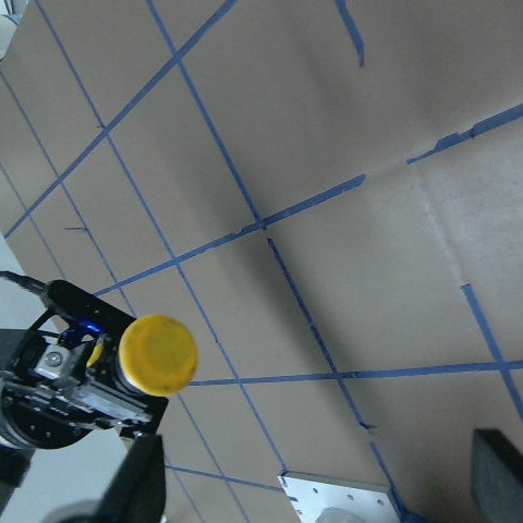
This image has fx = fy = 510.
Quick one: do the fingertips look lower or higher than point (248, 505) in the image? higher
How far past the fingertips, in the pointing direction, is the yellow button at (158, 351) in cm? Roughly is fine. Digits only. 18
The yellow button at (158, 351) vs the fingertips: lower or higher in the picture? higher
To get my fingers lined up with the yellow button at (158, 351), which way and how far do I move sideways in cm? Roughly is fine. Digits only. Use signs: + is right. -9
